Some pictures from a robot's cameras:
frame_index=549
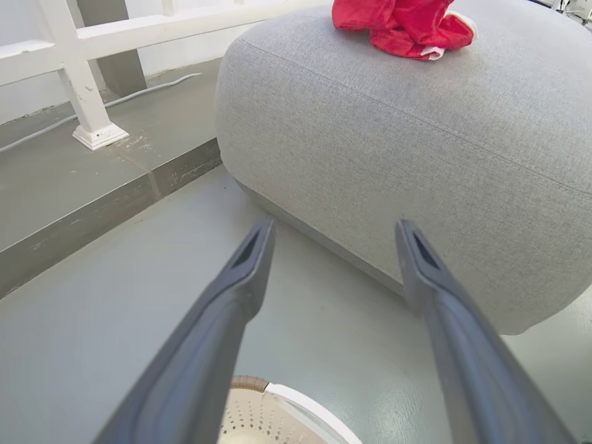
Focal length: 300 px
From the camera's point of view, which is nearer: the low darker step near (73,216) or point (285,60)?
Point (285,60)
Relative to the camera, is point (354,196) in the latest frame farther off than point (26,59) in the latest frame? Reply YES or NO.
NO
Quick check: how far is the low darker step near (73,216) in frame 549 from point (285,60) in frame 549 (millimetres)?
Around 405 millimetres
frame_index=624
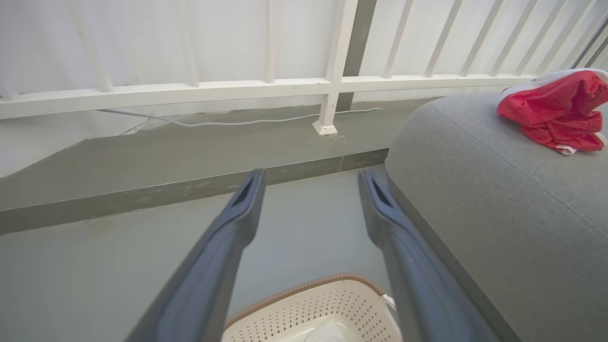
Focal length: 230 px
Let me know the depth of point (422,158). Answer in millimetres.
Around 522 millimetres
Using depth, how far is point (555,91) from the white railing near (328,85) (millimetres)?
Around 504 millimetres
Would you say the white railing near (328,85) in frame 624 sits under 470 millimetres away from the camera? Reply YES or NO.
NO
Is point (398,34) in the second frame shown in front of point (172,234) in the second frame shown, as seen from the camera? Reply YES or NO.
NO
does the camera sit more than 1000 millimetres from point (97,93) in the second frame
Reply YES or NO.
NO
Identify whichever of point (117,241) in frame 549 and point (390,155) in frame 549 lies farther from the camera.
Point (117,241) in frame 549
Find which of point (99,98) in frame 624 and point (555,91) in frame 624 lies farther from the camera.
Point (99,98) in frame 624
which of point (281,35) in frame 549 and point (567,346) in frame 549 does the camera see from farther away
Point (567,346) in frame 549
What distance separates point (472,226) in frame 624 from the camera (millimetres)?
Around 429 millimetres
